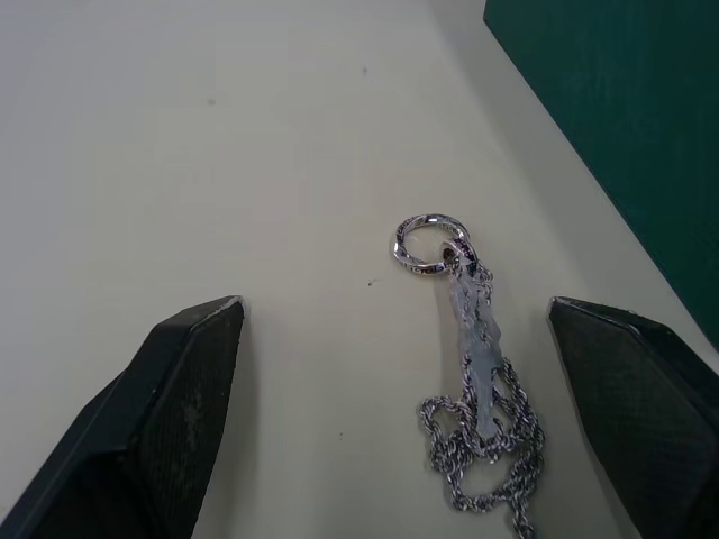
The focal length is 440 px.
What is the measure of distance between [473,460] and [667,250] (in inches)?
2.89

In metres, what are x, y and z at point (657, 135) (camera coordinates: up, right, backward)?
(0.033, 0.074, -0.108)

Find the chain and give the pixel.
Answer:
[472,372]

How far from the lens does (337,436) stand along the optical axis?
8.8cm

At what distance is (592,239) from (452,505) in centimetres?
8.0

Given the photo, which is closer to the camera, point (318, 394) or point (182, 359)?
point (182, 359)

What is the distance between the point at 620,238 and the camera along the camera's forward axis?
4.78 inches

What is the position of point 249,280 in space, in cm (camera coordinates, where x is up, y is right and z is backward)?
(-0.3, -2.7, -11.0)

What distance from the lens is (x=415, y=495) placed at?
0.269 ft

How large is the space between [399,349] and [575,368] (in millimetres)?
37

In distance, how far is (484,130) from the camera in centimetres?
15.0

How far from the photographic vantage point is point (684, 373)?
0.204 feet

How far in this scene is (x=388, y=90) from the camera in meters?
0.162

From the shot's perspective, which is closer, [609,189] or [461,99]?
[609,189]

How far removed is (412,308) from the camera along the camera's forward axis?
106mm

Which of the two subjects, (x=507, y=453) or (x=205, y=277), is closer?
(x=507, y=453)

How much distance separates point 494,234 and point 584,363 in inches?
1.80

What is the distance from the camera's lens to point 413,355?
0.099 meters
